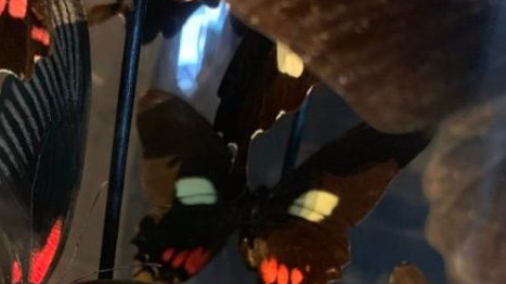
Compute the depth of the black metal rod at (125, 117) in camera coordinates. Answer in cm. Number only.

27.4

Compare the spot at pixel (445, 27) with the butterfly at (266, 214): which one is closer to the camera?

spot at pixel (445, 27)

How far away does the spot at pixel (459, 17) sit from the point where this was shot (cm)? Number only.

20.6

